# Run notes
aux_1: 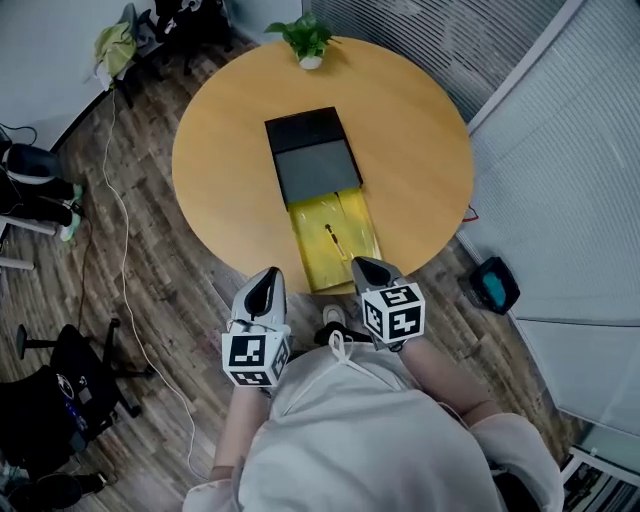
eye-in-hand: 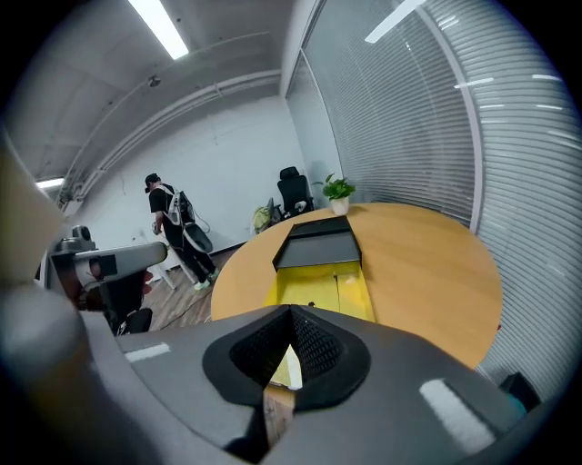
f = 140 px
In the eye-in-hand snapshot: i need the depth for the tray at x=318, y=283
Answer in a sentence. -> The distance from the camera to the tray at x=318, y=283 is 0.31 m.
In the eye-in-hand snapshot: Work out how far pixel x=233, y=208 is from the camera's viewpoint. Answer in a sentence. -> The camera's distance to pixel x=233, y=208 comes out to 2.48 m.
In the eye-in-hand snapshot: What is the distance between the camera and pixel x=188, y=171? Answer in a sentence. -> The picture puts pixel x=188, y=171 at a depth of 2.09 m.
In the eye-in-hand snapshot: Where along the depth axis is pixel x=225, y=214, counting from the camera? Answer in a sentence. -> Pixel x=225, y=214 has a depth from the camera of 2.49 m.
